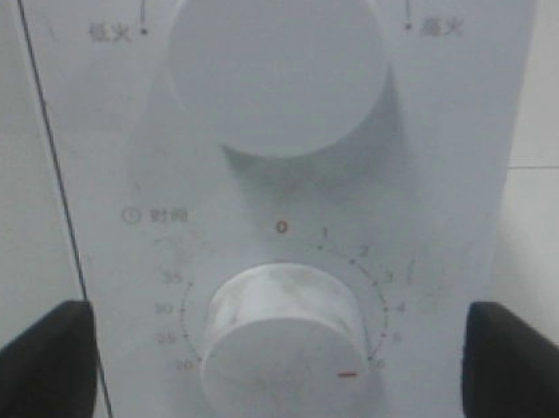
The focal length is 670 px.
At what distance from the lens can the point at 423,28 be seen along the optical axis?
0.13 meters

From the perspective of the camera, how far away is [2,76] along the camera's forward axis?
13.6cm

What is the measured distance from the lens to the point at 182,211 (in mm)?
152

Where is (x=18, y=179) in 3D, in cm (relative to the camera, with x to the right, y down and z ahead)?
(-5.8, -0.7, 14.9)

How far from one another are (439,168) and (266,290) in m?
0.05

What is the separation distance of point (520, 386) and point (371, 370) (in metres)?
0.08

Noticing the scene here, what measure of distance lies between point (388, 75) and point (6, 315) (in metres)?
0.11

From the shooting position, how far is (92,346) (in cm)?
11.6

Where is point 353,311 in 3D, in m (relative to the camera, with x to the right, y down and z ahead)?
(0.017, 0.024, 0.156)

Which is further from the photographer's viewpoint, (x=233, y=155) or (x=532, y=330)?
(x=233, y=155)

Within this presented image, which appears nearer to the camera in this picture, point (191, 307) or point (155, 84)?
point (155, 84)

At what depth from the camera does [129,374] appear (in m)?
0.18

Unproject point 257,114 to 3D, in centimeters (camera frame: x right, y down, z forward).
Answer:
(-0.4, -1.7, 12.2)

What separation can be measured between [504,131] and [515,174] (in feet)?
1.05

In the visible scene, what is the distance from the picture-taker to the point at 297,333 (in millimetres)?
150

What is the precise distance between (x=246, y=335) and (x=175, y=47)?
0.07 metres

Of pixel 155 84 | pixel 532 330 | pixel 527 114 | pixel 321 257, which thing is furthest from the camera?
pixel 527 114

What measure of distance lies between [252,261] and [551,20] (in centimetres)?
66.2

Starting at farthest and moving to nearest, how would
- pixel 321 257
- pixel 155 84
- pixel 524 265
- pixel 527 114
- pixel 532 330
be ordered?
pixel 527 114
pixel 524 265
pixel 321 257
pixel 155 84
pixel 532 330

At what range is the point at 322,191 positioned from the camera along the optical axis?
0.15 metres

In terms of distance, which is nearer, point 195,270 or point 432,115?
point 432,115

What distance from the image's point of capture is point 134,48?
0.13 metres

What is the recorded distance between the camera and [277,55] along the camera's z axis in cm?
11.6
